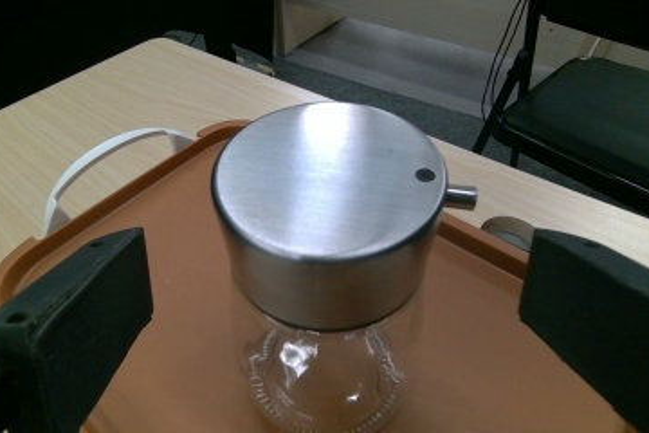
Input: Suppose the brushed metal lid were placed in the white handle's spot. Would it appear smaller in the camera image than it does now?
Output: Yes.
Input: If the wrist rolled 180 degrees so the camera is upside down, would the white handle show up to the left or right of the brushed metal lid?
Output: Right.
Input: Which is nearer the right edge of the frame, the brushed metal lid or the white handle?
Output: The brushed metal lid.
Input: If the brushed metal lid and the white handle were slid sideways until both sat on one line of sight from the camera, which would block the view of the other, the white handle or the brushed metal lid?
Output: The brushed metal lid.
